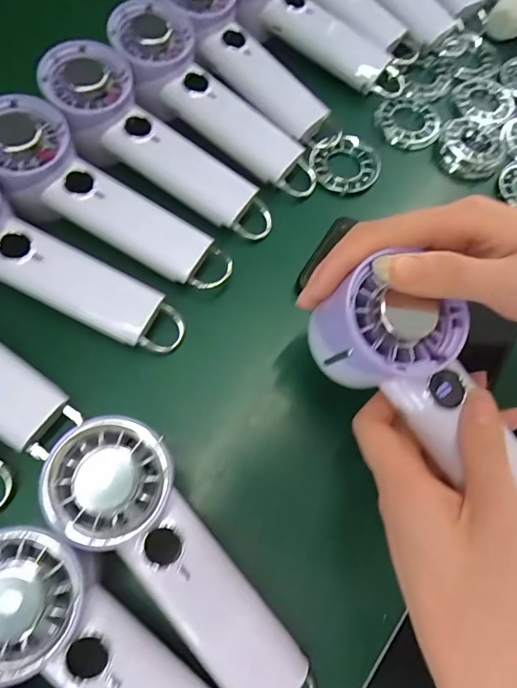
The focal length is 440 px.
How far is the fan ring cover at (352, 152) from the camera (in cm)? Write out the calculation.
Opposite edges: (308, 163), (381, 163)
Real size ≈ 6.1 cm
Size in the image = 381 - 308 = 73 px
Distance from the camera = focal length × real size / size in the image = 440 × 6.1 / 73 = 36.8 cm
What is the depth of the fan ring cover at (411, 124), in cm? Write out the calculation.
Opposite edges: (374, 123), (441, 123)
Real size ≈ 6.0 cm
Size in the image = 441 - 374 = 67 px
Distance from the camera = focal length × real size / size in the image = 440 × 6.0 / 67 = 39.4 cm
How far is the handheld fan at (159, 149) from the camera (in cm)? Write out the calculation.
Opposite edges: (52, 48), (252, 241)
Real size ≈ 20.9 cm
Size in the image = √((252 - 52)² + (241 - 48)²) = 278 px
Distance from the camera = focal length × real size / size in the image = 440 × 20.9 / 278 = 33.1 cm
